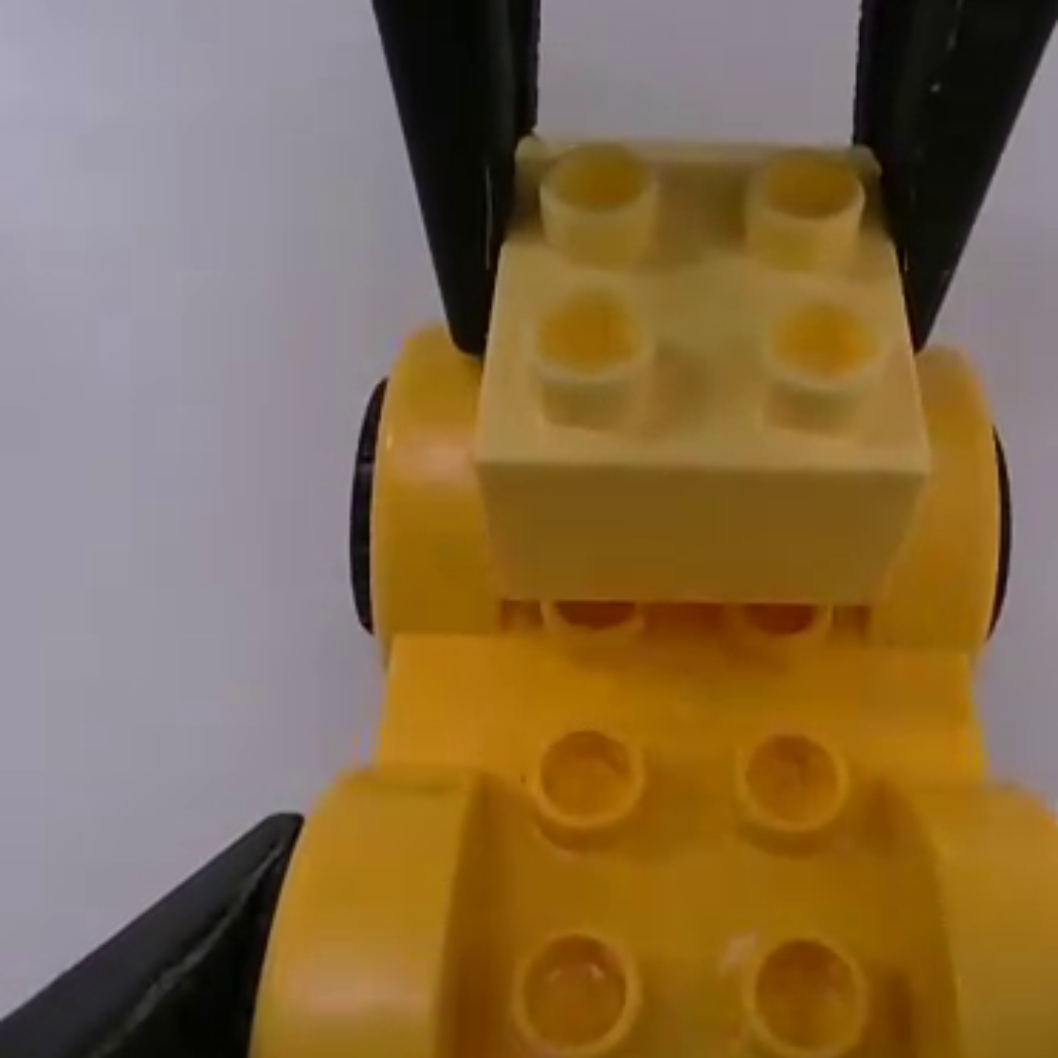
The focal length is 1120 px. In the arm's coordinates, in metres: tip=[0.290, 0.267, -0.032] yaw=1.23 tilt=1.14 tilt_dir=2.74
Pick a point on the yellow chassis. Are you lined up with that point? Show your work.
Yellow chassis: pixel (678, 712)
Spot straight below the gripper: (688, 874)
Offset right in the image ≈ -0.002 m
Offset up in the image ≈ 0.011 m
Image right, in the arm's axes = (cos(yaw), sin(yaw)) = (cos(1.23), sin(1.23)) = (0.334, 0.942)
Image up, in the arm's axes = (-sin(yaw), cos(yaw)) = (-0.942, 0.334)
Move = offset right × image right + offset up × image up = -0.002 × (0.334, 0.942) + 0.011 × (-0.942, 0.334) = (-0.011, 0.002) m
Target = tip + move = (0.290, 0.267) + (-0.011, 0.002) = (0.279, 0.269) m
Length of the move = √((-0.011)² + 0.002²) = 0.011 m
Lined up (within 0.02 m)? 0.011 < 0.02, so yes
